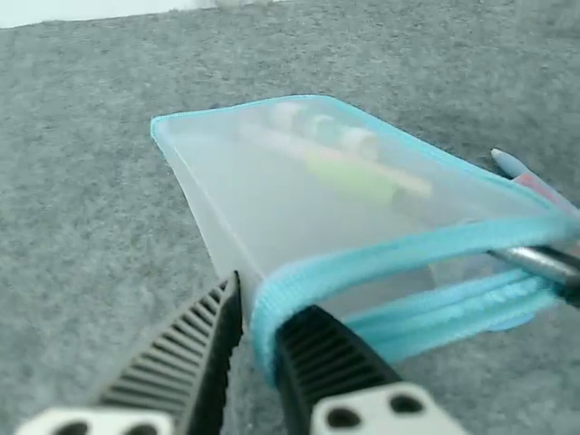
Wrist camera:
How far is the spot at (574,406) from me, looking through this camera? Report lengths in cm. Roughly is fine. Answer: 18
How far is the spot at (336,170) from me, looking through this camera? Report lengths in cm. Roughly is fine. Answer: 21
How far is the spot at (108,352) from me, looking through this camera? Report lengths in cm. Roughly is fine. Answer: 19
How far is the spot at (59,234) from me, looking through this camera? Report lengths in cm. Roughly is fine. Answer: 22
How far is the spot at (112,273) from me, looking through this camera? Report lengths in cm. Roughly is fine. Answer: 21
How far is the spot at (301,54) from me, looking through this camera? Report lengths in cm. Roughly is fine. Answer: 30
